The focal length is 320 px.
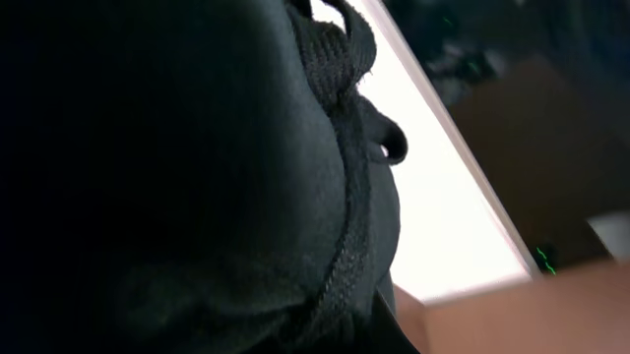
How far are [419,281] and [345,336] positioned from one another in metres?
1.042

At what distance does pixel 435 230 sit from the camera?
80.5 centimetres

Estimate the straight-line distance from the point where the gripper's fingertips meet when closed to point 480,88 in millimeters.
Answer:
648

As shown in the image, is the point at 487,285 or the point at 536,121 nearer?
the point at 536,121

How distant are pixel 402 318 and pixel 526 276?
395mm

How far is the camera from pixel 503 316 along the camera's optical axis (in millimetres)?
943

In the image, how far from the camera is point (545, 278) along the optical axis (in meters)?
0.921

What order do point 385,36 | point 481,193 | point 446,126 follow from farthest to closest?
point 481,193
point 446,126
point 385,36

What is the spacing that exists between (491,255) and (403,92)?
0.617 meters

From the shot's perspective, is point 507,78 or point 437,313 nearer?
point 507,78

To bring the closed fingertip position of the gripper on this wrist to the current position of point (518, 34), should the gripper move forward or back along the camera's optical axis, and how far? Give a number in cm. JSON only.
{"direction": "forward", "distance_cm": 45.8}

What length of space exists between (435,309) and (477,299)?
14.0cm

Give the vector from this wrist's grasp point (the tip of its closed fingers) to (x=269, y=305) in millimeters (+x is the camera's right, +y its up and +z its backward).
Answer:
(-9, 6, 27)

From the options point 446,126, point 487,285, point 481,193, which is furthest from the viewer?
point 487,285

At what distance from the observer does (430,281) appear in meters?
1.012

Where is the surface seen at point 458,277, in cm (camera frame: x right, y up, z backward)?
(43.9, -31.2, -98.8)

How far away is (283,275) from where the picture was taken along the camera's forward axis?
2.71 inches

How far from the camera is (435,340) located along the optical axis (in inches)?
40.17

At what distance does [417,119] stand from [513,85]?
0.227 metres

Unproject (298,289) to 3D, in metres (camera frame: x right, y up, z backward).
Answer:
(-0.004, -0.024, -0.069)

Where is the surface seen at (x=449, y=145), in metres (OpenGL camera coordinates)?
(0.249, 0.061, -0.600)

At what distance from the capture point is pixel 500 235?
2.681ft

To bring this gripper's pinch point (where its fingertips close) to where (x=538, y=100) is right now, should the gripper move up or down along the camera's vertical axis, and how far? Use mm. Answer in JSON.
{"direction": "up", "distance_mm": 187}

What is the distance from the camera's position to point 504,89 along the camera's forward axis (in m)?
0.620

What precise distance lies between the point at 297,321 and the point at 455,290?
1.140 metres

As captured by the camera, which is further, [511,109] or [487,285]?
[487,285]

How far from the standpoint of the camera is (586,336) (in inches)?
31.86
